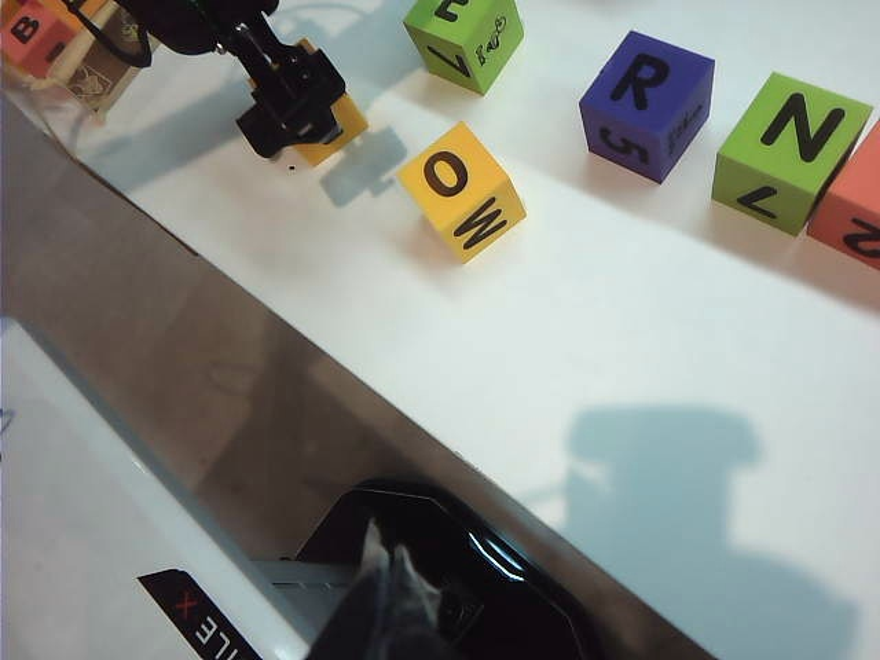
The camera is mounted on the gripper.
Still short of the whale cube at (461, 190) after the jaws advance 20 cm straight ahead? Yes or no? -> yes
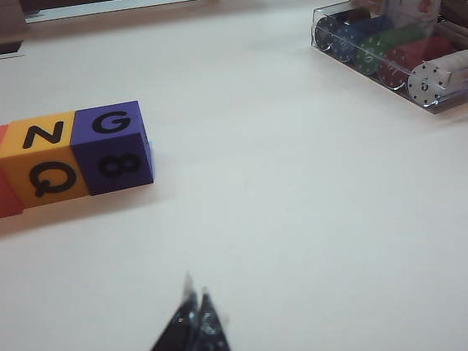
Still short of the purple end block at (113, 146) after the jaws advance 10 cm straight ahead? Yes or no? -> yes
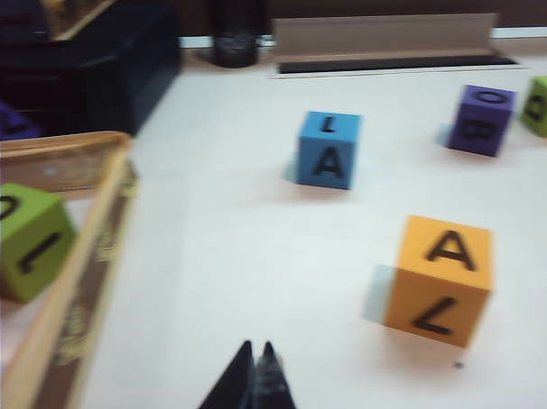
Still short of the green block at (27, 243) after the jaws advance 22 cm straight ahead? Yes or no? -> no
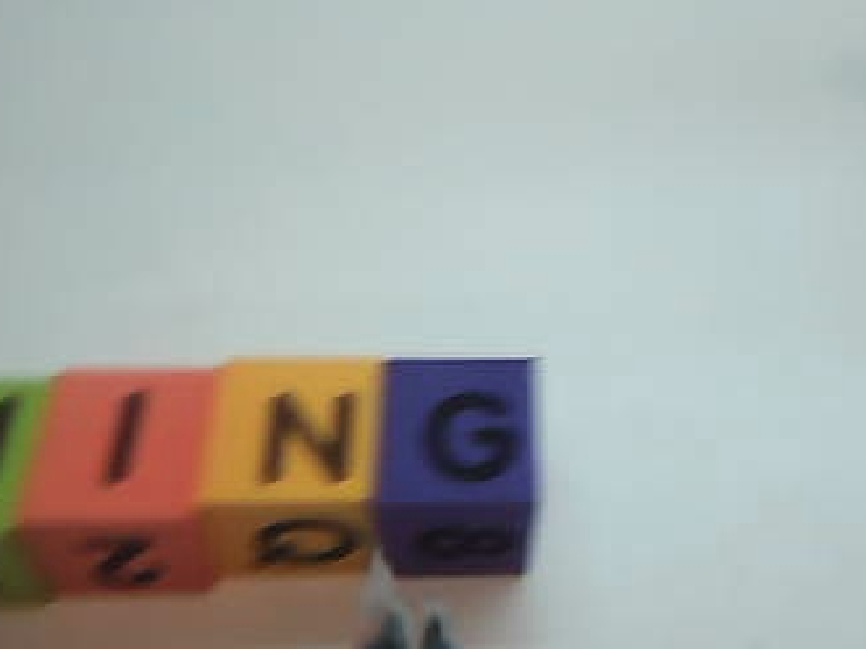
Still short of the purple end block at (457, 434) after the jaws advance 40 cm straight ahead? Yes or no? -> no
